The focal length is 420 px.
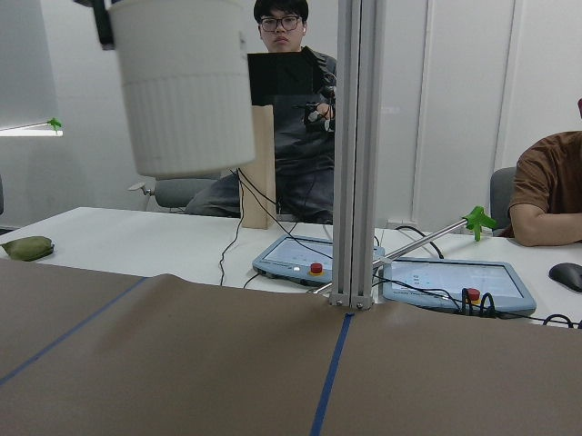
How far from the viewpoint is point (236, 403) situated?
482 millimetres

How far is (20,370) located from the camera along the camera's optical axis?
54.4 centimetres

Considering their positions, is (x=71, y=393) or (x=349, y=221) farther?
(x=349, y=221)

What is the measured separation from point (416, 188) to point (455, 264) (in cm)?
153.5

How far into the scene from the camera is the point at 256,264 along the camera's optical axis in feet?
3.40

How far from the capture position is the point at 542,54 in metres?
2.14

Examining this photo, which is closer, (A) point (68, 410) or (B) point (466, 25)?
(A) point (68, 410)

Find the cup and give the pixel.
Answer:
(186,87)

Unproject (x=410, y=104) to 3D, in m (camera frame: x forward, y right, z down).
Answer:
(2.358, 0.664, -0.627)

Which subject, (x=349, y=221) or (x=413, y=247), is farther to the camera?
(x=413, y=247)

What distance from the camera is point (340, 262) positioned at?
2.161 feet

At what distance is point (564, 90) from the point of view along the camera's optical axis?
2.17 meters

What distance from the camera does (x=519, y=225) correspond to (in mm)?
1209

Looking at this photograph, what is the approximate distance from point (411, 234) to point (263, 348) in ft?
2.76

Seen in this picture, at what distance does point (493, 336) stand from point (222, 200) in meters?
1.14

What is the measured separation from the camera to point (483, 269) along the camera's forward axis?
989 mm

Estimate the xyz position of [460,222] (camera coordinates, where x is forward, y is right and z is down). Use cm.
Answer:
(115.6, 46.3, 1.5)

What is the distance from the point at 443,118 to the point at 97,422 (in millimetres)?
2295
